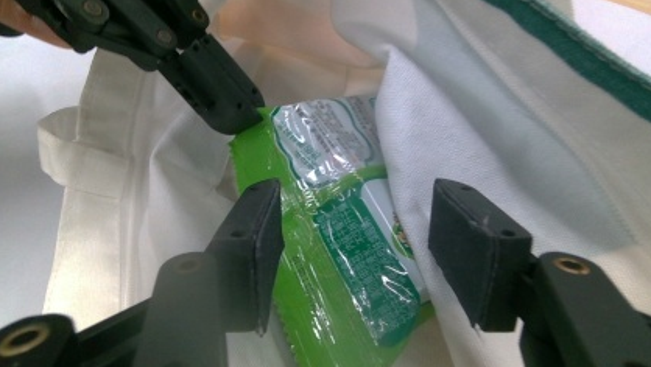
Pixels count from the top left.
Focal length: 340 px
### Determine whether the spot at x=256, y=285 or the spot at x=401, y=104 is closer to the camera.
the spot at x=256, y=285

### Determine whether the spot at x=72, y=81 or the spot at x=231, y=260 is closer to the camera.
the spot at x=231, y=260

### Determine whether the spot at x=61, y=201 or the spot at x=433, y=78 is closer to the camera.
the spot at x=433, y=78

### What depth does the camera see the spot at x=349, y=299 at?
12.3 cm

